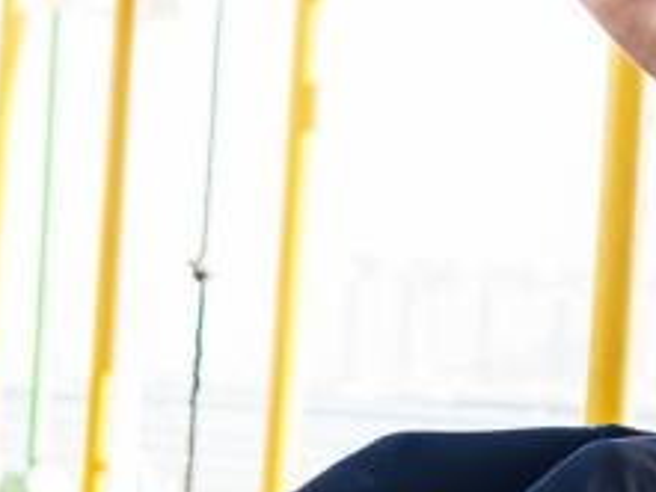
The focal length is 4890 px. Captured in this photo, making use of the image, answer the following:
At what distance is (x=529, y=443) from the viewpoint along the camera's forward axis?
16.3ft

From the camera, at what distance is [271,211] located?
33.4 feet

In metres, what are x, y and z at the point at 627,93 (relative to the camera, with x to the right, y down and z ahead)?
(0.35, -0.18, 5.66)

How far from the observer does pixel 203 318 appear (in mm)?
8648

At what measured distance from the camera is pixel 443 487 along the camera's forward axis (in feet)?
16.1

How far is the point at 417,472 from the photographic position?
496 cm

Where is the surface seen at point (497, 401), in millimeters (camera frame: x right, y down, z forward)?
(1081, 996, 31233)

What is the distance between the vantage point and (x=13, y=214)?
1069cm

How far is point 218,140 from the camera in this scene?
33.3ft

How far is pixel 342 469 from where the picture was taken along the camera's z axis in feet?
16.3

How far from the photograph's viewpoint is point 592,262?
5.62m

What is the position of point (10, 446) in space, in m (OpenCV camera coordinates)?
(-1.67, 1.05, 25.77)
